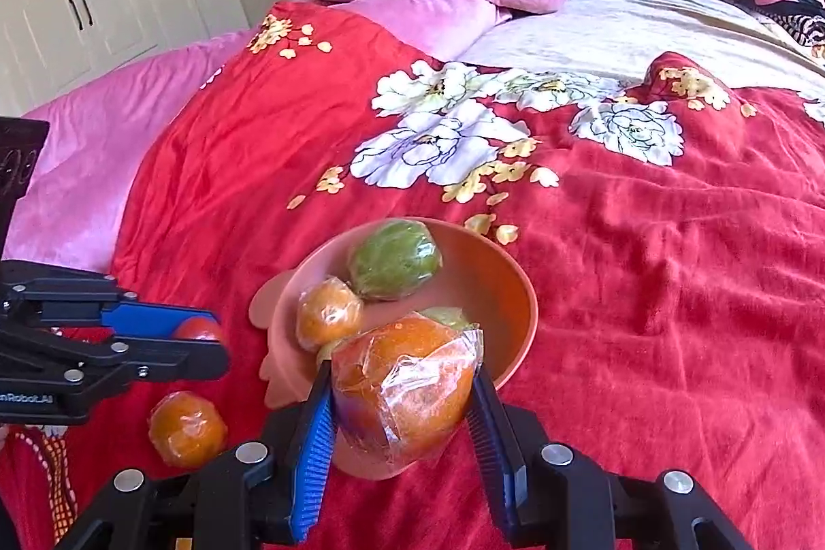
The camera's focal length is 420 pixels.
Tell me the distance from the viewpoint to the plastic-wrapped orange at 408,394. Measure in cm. 9.3 cm
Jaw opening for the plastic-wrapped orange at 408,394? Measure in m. 0.036 m
